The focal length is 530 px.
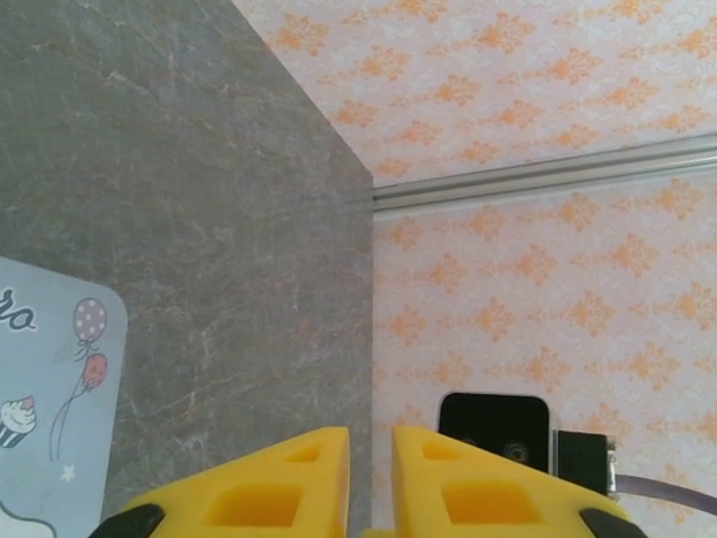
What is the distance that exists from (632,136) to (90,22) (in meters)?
0.629

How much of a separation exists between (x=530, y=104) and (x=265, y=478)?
62.5 centimetres

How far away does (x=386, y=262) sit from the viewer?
31.86 inches

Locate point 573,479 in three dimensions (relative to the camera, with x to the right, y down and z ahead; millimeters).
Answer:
(72, 71, 177)

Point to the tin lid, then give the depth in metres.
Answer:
(8,444), 0.172 metres

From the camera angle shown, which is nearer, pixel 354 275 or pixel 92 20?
pixel 92 20

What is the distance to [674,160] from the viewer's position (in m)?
0.678

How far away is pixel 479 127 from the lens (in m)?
0.663

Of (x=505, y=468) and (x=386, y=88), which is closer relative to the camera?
(x=505, y=468)

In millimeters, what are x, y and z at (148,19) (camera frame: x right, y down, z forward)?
(-145, -173, 361)

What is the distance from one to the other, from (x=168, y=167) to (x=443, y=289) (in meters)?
0.482

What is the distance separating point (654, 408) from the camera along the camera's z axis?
62.7 cm

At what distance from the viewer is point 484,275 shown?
0.748 meters

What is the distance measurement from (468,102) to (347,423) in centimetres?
39.9

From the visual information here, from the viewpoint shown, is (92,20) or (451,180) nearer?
(92,20)

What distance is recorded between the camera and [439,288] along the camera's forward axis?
2.517 ft

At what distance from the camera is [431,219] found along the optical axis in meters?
0.803

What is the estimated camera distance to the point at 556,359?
2.240ft
